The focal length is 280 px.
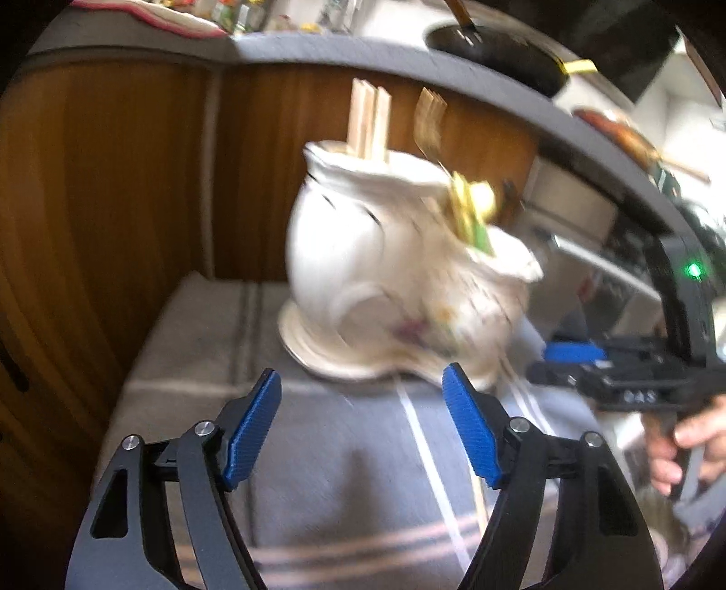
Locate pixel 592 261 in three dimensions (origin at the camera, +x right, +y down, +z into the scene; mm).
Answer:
(371, -62, 337)

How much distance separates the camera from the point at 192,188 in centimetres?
33.4

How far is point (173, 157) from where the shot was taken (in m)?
0.263

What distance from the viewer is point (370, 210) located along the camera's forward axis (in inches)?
5.08

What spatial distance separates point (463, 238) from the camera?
0.641 ft

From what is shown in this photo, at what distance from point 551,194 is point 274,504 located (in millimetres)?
483

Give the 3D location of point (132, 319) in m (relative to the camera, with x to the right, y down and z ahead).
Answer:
(-0.288, 0.025, 0.260)

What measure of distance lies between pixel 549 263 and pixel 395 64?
1.259ft

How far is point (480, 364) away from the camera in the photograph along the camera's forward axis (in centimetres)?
19.2

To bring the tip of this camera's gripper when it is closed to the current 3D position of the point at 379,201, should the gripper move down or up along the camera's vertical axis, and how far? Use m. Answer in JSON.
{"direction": "up", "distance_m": 0.081}

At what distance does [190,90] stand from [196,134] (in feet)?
0.233

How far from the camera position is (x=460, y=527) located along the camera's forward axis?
12.2 centimetres

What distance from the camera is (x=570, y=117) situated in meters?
0.239

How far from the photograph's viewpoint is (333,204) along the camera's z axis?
5.24 inches

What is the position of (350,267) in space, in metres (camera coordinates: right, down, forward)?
(-0.007, -0.016, 0.140)

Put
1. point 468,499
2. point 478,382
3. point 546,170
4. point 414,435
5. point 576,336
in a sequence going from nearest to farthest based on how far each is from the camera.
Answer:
point 468,499 → point 414,435 → point 478,382 → point 546,170 → point 576,336

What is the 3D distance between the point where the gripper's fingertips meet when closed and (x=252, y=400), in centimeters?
5.8

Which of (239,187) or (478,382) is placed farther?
(239,187)

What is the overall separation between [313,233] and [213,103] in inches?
13.61

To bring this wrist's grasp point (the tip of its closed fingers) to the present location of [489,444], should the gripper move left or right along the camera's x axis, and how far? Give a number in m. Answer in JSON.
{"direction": "right", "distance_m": 0.037}

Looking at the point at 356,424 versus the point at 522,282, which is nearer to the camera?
the point at 522,282

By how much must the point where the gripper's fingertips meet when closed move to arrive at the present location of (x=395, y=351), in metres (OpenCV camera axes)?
(0.023, 0.002, 0.067)

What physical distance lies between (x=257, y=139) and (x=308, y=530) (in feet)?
1.408

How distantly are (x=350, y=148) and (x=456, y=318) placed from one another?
0.130 metres

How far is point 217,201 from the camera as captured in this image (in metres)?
0.381

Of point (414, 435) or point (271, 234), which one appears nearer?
point (414, 435)

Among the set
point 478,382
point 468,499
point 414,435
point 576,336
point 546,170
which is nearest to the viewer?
point 468,499
